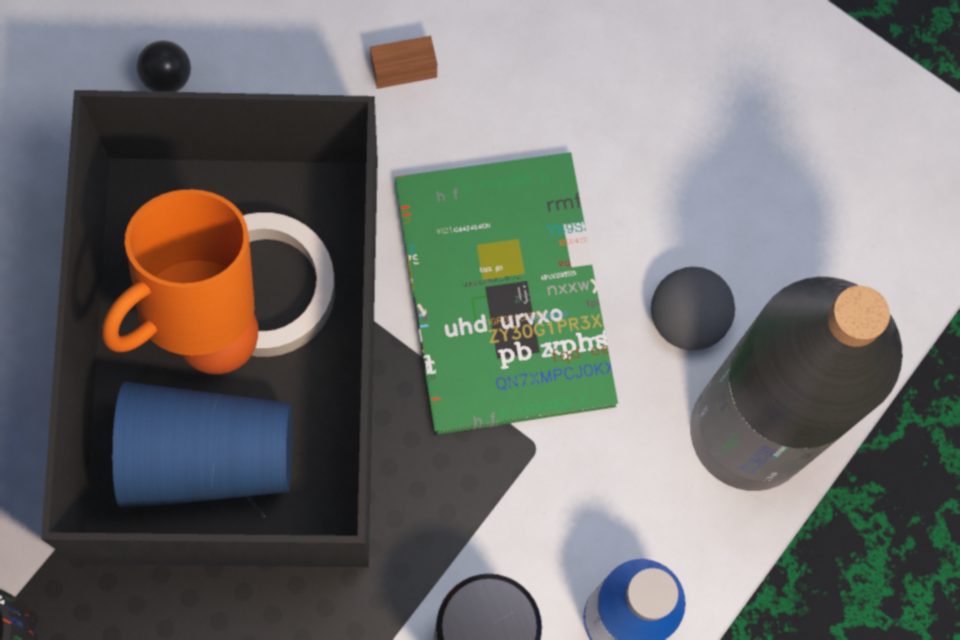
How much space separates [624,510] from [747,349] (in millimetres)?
229

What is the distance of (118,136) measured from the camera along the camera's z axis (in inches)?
47.73

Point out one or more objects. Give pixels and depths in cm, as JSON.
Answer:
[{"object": "bottle", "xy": [635, 603], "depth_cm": 103.2}]

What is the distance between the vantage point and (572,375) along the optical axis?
3.986ft

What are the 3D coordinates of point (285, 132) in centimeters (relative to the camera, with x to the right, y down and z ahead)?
(-13.6, -13.1, 120.3)

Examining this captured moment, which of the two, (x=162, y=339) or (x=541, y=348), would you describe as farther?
(x=541, y=348)

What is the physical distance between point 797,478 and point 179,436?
433mm

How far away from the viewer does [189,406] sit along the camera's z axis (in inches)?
44.61

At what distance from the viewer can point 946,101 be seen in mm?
1297

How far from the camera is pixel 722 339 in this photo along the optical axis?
1.24 meters

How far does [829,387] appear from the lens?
966 millimetres

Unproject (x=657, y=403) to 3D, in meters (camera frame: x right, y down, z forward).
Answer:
(0.127, 0.060, 1.226)

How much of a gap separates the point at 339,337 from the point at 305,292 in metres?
0.04

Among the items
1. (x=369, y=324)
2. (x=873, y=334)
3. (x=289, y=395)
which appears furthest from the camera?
(x=289, y=395)

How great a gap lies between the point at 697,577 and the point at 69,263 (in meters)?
0.48

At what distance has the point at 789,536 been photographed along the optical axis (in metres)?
1.20

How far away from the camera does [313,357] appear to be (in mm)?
1221
